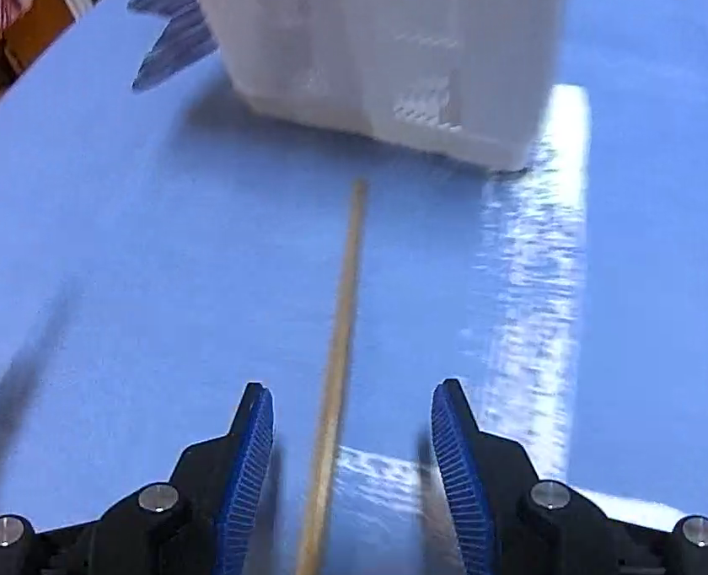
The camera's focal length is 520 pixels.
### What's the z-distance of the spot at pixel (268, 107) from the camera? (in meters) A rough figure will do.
0.22 meters.

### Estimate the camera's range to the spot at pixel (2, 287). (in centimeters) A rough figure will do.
21 centimeters.

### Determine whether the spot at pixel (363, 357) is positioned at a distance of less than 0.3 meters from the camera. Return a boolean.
True

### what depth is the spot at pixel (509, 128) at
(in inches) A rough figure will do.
7 inches.

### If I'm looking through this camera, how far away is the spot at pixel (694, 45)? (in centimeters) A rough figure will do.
22 centimeters.

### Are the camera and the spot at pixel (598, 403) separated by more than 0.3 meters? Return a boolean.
False

